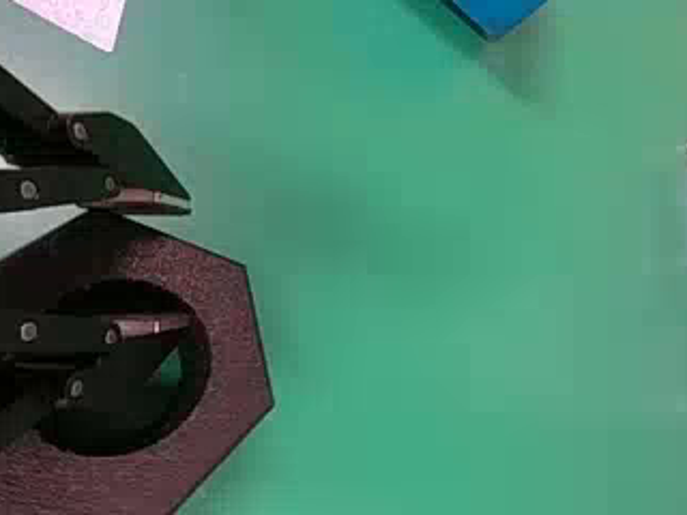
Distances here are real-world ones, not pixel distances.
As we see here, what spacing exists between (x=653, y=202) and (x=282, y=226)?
43.0cm

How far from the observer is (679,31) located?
654mm

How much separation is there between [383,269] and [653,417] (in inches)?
11.50

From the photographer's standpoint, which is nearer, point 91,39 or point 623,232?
point 91,39

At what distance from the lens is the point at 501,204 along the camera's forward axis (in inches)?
12.90

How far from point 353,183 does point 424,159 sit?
0.062m

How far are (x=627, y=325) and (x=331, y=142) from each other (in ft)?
1.000

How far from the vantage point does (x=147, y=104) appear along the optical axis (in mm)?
211

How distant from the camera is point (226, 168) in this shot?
223 mm

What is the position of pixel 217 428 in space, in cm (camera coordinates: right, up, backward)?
(-3.9, -5.4, -14.8)

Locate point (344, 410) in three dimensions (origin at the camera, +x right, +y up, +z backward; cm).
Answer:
(0.1, -7.4, -22.4)

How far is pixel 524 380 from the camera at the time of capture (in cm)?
29.7

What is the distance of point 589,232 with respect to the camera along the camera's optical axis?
0.382m

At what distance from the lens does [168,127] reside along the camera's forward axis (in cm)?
21.4

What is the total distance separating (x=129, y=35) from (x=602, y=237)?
37.9cm

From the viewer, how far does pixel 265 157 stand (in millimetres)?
236

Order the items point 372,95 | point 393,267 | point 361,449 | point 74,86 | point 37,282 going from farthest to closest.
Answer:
point 372,95
point 393,267
point 361,449
point 74,86
point 37,282

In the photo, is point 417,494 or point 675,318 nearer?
point 417,494

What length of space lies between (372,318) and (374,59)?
0.549 ft

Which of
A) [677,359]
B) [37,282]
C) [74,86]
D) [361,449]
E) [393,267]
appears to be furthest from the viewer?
[677,359]

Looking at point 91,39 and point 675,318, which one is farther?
point 675,318

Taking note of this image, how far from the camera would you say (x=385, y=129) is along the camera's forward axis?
286 millimetres

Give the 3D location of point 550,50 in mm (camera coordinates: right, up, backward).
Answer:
(197, 197, -426)
